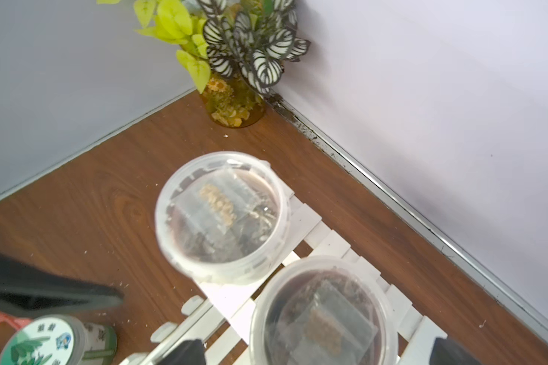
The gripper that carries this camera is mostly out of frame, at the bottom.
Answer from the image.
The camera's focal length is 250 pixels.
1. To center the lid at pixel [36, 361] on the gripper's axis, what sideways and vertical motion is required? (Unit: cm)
left: 34.1 cm and down: 20.0 cm
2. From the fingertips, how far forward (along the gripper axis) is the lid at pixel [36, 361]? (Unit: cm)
13.4 cm
